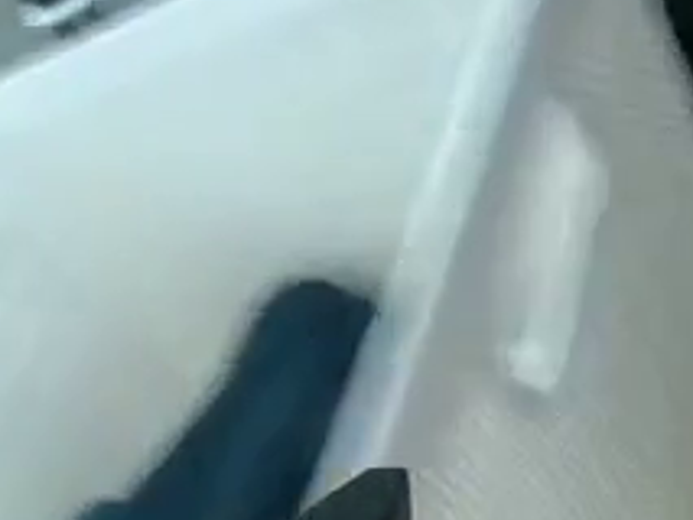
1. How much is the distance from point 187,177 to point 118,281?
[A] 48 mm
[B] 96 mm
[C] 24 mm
[B]
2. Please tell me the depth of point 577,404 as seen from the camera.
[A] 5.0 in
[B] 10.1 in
[B]
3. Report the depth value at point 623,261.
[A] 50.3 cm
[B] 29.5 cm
[B]
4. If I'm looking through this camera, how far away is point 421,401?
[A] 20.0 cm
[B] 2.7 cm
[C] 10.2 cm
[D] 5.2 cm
[A]
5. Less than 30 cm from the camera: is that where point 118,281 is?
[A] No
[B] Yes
[A]
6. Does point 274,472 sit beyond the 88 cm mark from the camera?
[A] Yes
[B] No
[B]
